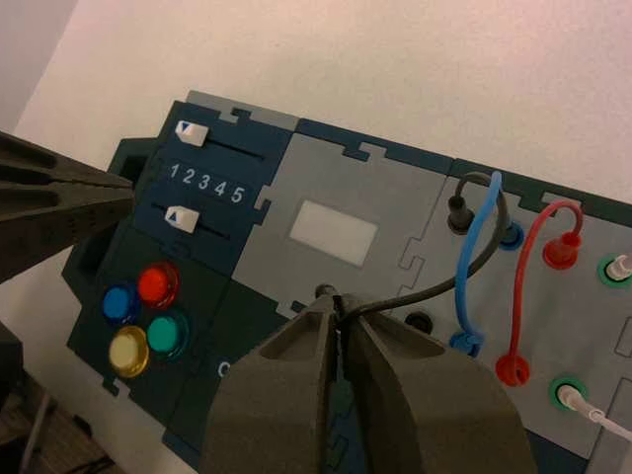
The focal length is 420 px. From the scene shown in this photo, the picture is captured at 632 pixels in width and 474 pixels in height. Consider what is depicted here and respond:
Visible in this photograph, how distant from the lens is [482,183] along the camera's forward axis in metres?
0.210

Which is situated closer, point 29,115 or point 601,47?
point 601,47

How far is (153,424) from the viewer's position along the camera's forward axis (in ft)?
0.860

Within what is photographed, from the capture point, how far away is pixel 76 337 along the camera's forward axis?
302mm

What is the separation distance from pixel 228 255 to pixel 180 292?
0.043 meters

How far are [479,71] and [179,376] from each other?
0.303 m

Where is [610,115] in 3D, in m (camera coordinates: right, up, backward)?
(0.193, 0.080, -0.276)

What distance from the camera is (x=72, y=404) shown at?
0.405 metres

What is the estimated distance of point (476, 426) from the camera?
0.228 feet

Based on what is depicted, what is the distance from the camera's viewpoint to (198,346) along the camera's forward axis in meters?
0.260

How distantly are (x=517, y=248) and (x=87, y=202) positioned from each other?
18.3cm

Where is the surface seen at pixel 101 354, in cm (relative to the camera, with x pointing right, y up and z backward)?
(-15.0, -8.2, -28.9)

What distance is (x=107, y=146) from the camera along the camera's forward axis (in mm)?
466

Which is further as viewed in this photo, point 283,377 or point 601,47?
point 601,47

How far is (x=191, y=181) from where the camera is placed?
0.290m

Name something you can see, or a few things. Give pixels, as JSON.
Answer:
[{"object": "empty black socket", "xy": [419, 320]}, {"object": "black wire", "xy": [488, 254]}]

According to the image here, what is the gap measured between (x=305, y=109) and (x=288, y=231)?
162 mm
